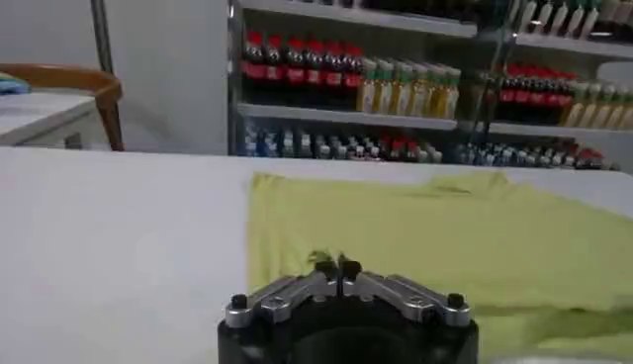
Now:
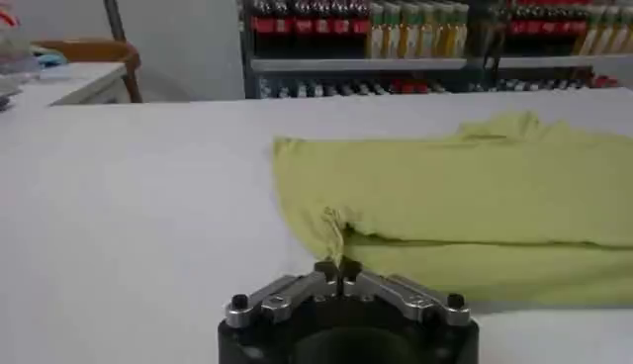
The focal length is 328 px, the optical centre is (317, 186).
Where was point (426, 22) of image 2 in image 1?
[419, 82]
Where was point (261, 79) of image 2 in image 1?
[247, 122]
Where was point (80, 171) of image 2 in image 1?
out of view
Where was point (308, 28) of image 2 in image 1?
[299, 77]
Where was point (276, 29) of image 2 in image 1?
[267, 75]
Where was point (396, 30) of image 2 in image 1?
[388, 87]
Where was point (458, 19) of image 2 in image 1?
[450, 82]
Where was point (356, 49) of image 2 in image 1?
[347, 102]
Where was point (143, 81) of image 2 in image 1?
[126, 113]
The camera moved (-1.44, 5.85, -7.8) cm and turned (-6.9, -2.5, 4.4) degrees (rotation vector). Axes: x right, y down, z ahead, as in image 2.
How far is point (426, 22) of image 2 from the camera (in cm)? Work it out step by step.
Same point in image 1: (419, 82)
Lens distortion: small
With the camera's turn undone = (419, 82) rotated by (6.9, 2.5, -4.4) degrees = (430, 26)
Disparity in x = 430 - 426 = 4 px, too small to triangulate
Estimated depth ~ 129.5 cm
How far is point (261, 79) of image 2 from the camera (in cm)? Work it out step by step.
Same point in image 1: (247, 122)
Lens distortion: small
With the camera's turn undone = (247, 122) rotated by (6.9, 2.5, -4.4) degrees = (254, 86)
Disparity in x = 254 - 261 = -7 px, too small to triangulate
Estimated depth ~ 153.2 cm
